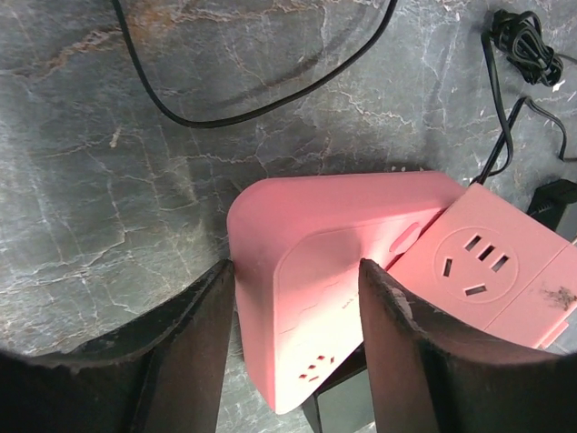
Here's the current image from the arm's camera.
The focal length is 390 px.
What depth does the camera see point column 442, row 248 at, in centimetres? 16.0 centimetres
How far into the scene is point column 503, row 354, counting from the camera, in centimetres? 6.0 centimetres
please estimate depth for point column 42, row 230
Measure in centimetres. 13.2 centimetres
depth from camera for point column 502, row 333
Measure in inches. 5.5 inches
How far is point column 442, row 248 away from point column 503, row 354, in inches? 4.1 inches
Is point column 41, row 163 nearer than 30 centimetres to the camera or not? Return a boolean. True
